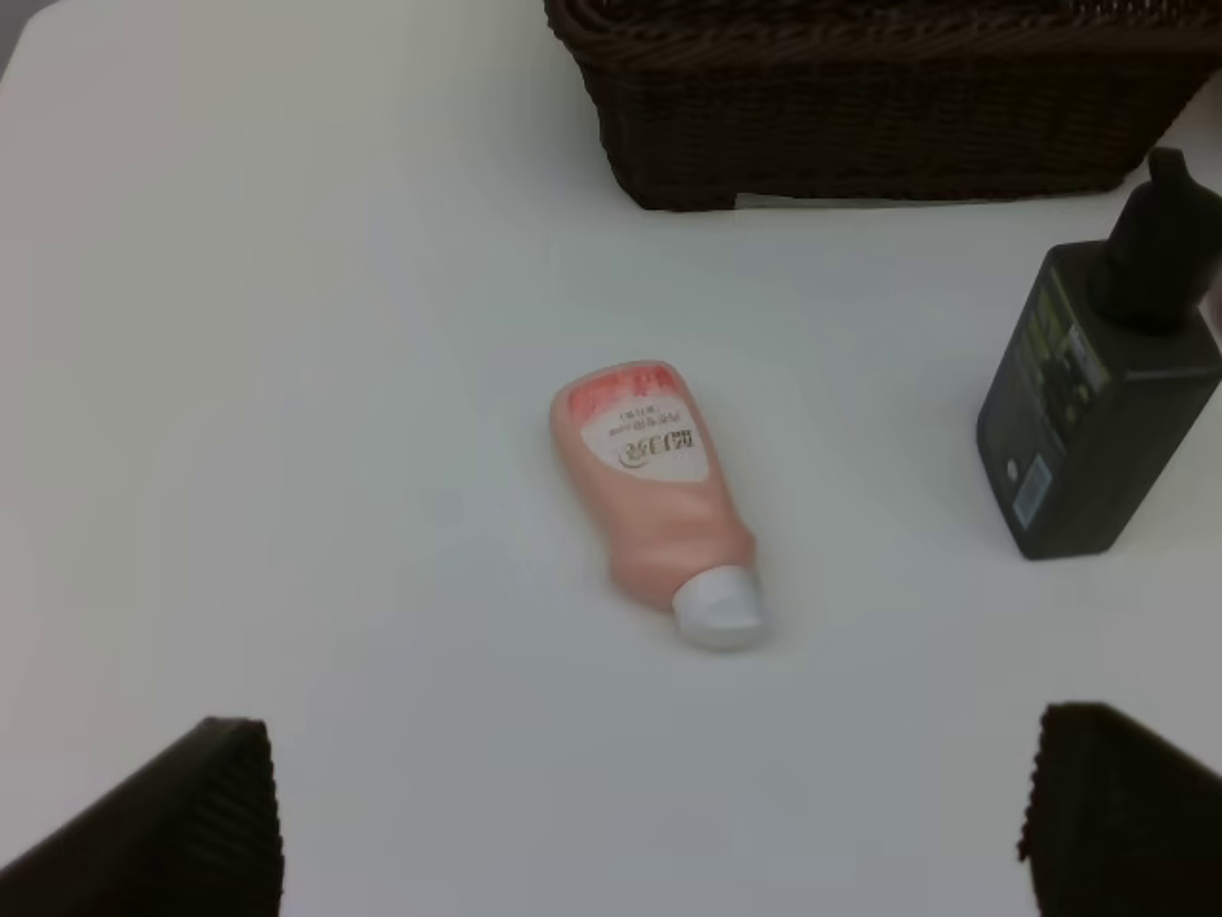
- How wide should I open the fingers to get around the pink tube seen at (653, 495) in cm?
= 4.8
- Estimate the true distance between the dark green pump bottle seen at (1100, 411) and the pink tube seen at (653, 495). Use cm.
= 14.4
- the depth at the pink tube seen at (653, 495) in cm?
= 40.0
